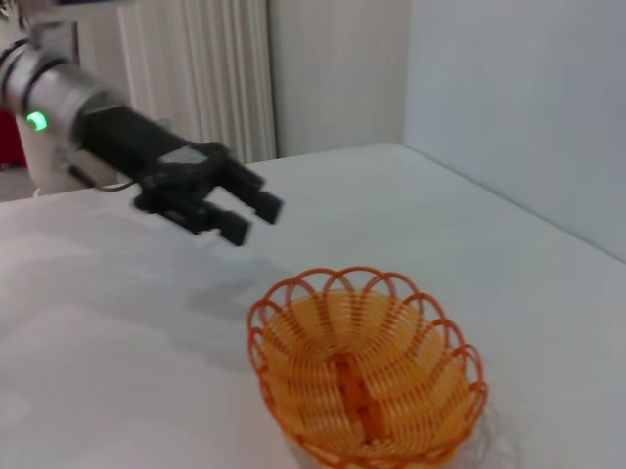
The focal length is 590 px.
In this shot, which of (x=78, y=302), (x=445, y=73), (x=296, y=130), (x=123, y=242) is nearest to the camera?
(x=78, y=302)

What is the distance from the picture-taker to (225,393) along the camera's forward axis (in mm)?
382

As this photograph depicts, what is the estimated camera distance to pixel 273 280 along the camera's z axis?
1.661ft

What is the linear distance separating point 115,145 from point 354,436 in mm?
245

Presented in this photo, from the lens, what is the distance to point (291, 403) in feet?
1.163

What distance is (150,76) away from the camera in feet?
5.075

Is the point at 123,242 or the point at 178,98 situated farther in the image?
the point at 178,98

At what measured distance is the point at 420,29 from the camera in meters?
0.745

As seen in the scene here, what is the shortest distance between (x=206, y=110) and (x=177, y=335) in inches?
50.48

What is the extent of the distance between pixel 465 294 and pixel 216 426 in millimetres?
225

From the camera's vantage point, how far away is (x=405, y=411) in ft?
1.155

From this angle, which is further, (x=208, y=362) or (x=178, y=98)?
(x=178, y=98)

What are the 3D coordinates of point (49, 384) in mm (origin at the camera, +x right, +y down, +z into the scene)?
(-180, 99, 398)

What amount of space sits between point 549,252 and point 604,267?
47 mm

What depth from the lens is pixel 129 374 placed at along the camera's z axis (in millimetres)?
403

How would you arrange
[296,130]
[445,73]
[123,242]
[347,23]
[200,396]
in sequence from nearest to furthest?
[200,396] → [123,242] → [445,73] → [347,23] → [296,130]

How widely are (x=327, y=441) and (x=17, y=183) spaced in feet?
7.683

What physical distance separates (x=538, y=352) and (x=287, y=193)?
358mm

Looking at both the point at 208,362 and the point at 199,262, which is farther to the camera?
the point at 199,262

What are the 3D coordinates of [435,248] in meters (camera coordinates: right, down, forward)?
(0.108, 0.012, 0.548)

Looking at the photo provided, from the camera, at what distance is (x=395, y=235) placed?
1.884ft

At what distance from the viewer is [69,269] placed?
1.774ft

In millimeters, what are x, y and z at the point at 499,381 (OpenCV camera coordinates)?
(115, 94, 383)
